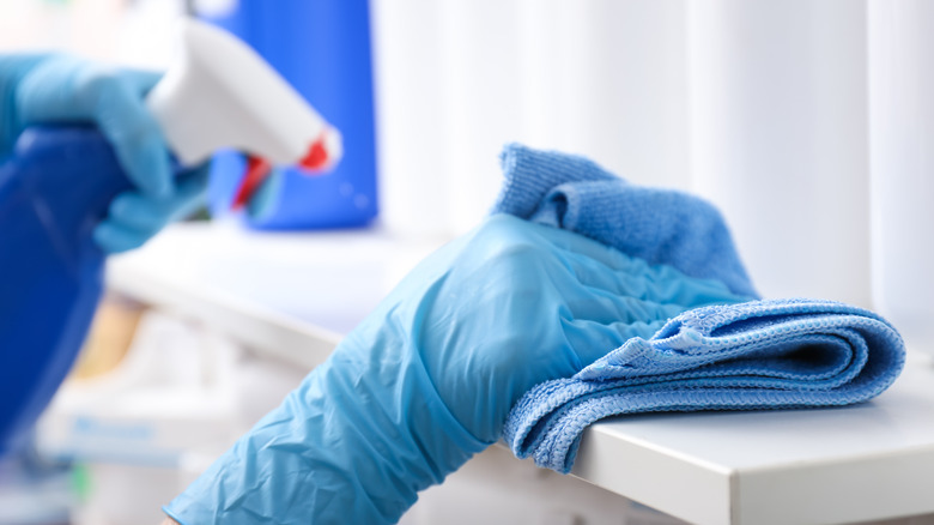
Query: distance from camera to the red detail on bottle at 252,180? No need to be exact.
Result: Its depth is about 0.86 m.
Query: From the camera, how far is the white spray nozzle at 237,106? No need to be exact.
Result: Maybe 0.74 m.
